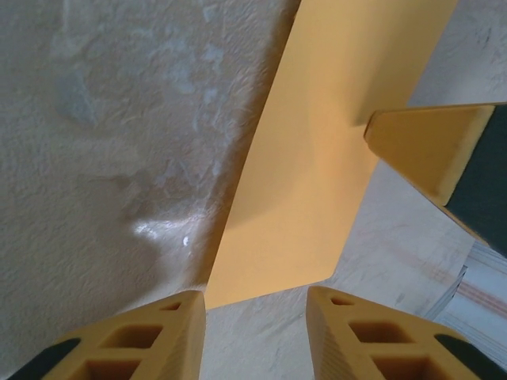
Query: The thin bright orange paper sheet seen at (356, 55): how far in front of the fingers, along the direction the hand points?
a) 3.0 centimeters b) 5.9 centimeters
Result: b) 5.9 centimeters
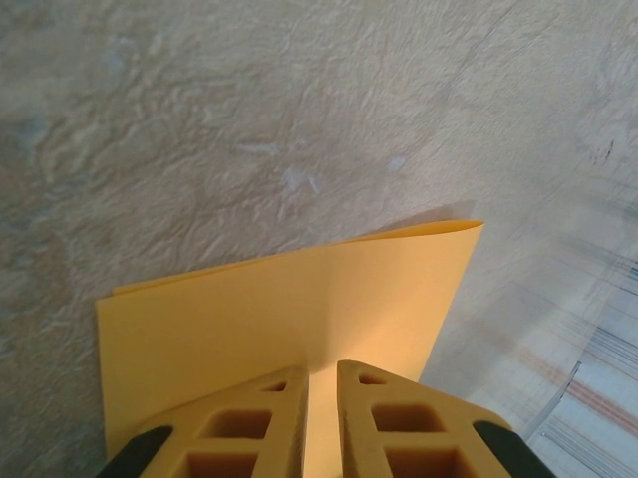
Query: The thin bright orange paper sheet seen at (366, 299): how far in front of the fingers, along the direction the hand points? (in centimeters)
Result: 1.0 centimeters
